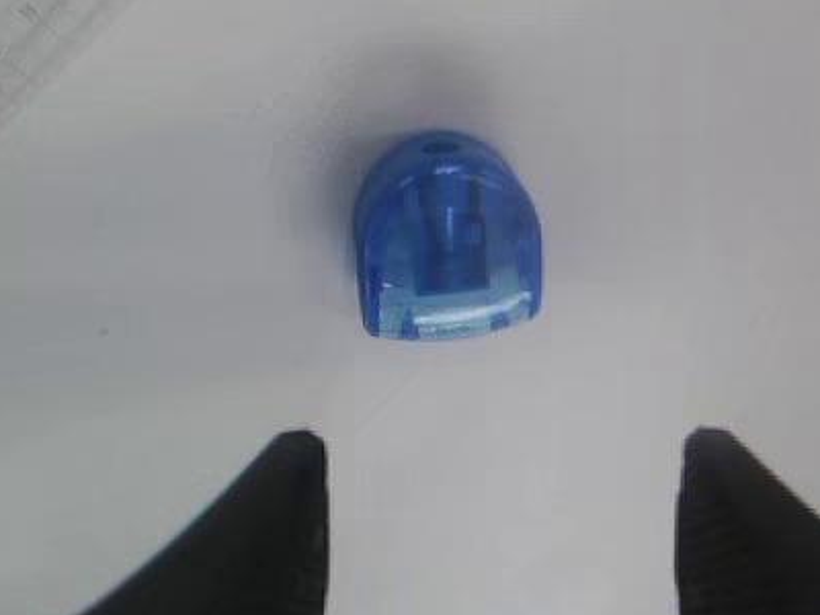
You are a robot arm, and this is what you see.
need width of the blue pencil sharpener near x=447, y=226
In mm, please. 35
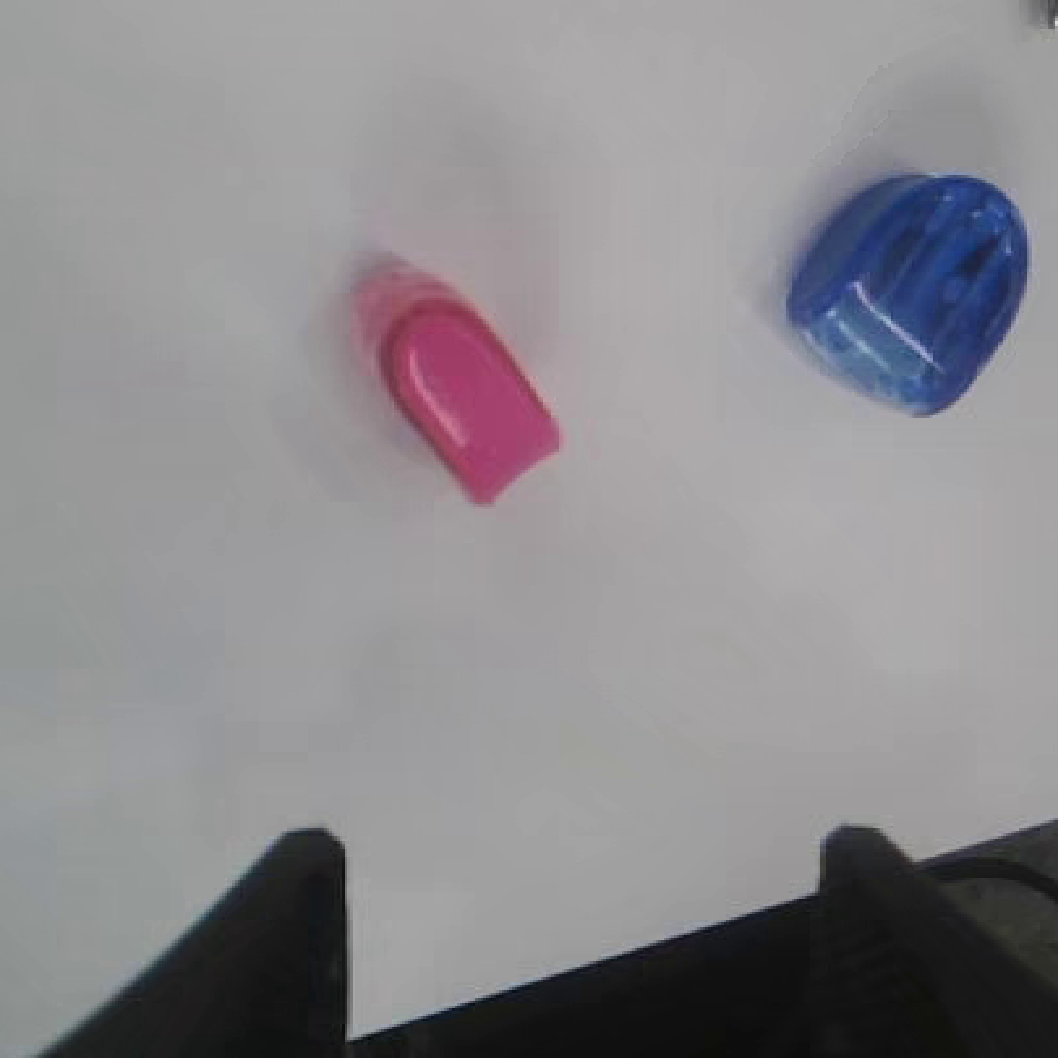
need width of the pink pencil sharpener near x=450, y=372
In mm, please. 18
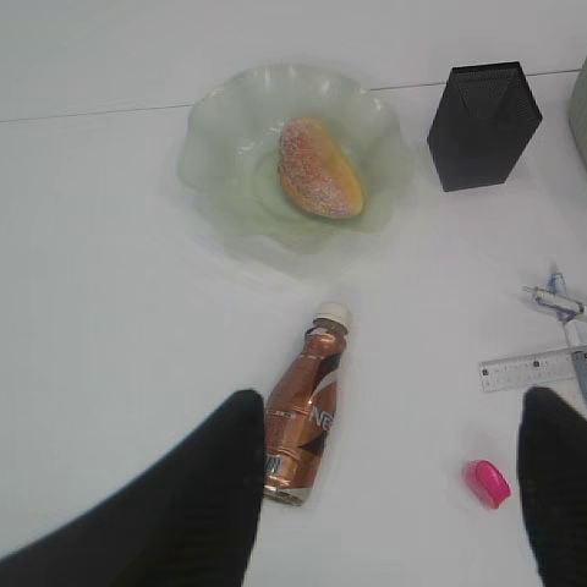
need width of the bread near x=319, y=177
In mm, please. 66
